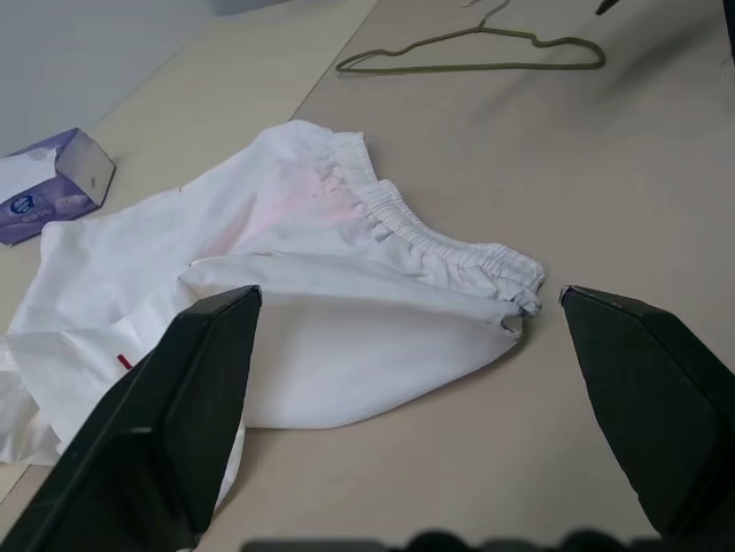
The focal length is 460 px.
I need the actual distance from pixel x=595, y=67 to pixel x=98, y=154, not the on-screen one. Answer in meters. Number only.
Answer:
0.511
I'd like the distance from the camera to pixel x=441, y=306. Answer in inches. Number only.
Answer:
8.3
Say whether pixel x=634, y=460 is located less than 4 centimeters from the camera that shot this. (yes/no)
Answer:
no
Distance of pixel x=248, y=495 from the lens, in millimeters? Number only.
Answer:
213
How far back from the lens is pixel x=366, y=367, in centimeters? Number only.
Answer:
22.6
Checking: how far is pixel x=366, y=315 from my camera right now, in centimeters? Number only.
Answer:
21.4
